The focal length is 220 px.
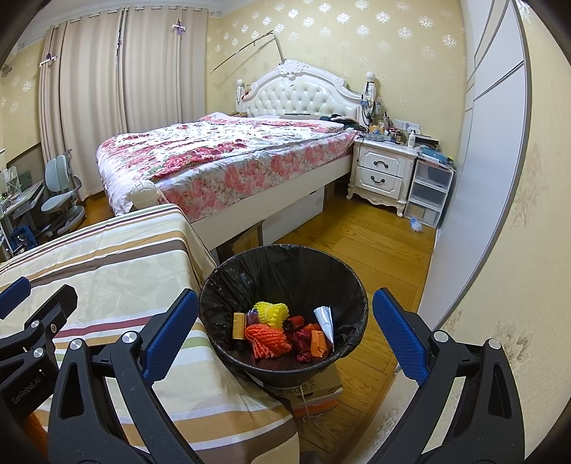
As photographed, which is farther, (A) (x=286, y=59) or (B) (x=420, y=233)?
(A) (x=286, y=59)

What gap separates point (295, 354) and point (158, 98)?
322.0cm

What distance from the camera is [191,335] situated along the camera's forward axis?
20.1cm

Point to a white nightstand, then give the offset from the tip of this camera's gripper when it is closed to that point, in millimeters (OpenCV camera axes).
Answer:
(384, 175), offset (787, -479, 1485)

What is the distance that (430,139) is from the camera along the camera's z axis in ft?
4.912

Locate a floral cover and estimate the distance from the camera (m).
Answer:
(228, 157), 0.870 m

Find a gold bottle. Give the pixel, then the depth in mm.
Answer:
(239, 325), 350 mm

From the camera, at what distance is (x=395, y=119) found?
169.4cm

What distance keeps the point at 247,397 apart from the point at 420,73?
2.350 meters

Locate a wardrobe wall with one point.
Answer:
(474, 178)

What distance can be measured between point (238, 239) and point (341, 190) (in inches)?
49.91

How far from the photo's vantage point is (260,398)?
265 millimetres

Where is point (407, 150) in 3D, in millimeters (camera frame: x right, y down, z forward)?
(945, -622, 1455)

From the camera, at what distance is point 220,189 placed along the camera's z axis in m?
0.851

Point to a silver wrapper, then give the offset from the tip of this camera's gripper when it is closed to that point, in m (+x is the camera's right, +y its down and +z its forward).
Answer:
[326,317], offset (0.073, 0.126, 0.256)

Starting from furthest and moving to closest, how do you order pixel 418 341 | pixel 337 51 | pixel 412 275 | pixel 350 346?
1. pixel 337 51
2. pixel 412 275
3. pixel 350 346
4. pixel 418 341

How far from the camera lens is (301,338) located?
14.23 inches

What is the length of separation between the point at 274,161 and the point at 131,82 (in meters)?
2.544

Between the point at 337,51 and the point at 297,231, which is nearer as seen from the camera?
the point at 297,231

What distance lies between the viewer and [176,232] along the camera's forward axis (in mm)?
362

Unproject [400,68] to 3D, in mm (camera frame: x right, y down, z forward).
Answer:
(1063, -1499, 1421)

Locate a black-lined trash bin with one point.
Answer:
[285,260]

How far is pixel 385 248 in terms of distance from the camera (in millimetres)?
1337
